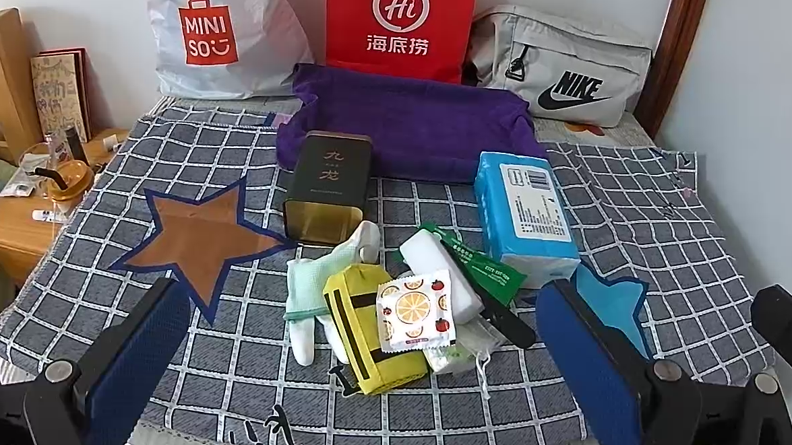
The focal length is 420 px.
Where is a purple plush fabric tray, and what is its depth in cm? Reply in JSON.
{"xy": [429, 132], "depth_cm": 60.6}
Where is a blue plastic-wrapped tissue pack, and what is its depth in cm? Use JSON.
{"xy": [526, 229], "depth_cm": 38.9}
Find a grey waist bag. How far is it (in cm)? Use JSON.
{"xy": [574, 71], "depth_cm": 62.9}
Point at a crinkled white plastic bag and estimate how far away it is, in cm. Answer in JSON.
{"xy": [230, 35], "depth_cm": 53.9}
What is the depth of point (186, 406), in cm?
27.4
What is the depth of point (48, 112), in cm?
76.8
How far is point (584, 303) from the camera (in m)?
0.09
